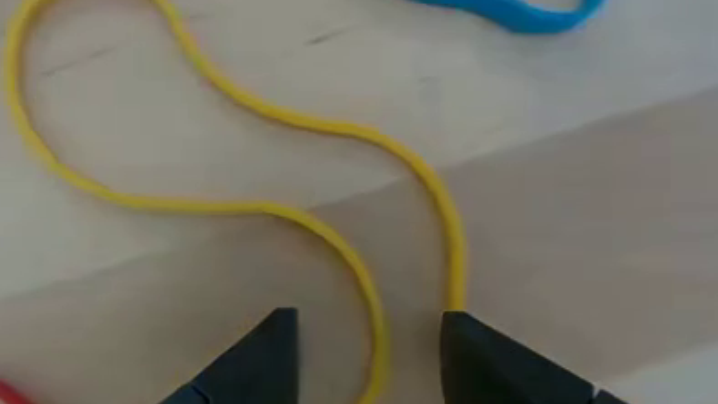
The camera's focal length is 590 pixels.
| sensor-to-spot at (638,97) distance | 112 millimetres. |
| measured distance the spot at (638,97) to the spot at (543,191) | 24 millimetres. |
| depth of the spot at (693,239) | 111 millimetres. |
